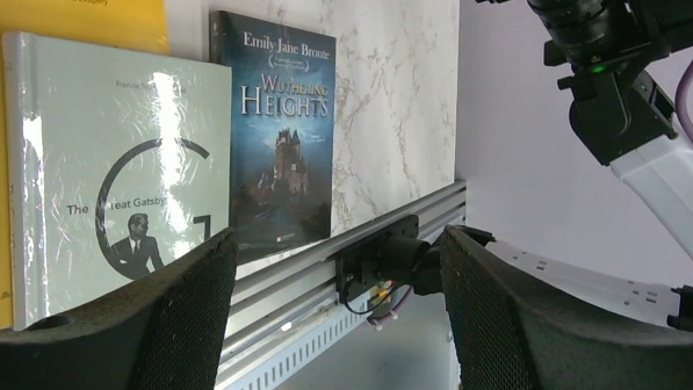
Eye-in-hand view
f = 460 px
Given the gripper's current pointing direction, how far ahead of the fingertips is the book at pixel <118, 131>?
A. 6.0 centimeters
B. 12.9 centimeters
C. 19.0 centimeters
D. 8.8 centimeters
B
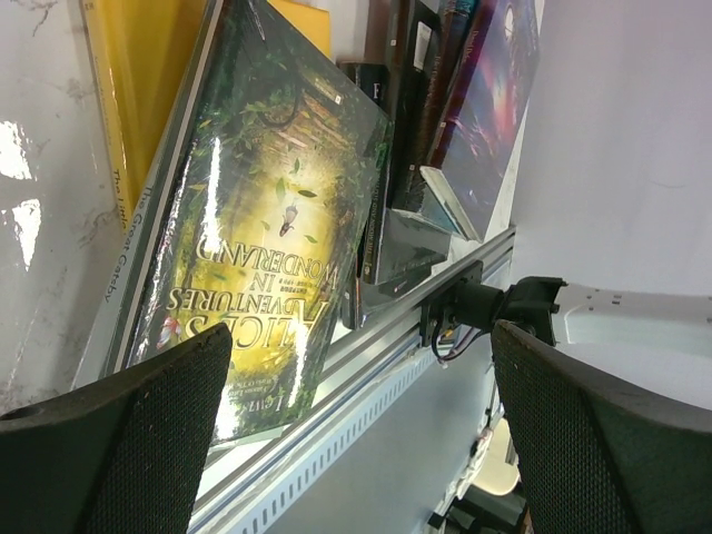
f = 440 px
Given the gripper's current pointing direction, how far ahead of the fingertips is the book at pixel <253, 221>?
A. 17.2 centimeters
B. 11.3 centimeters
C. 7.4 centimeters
C
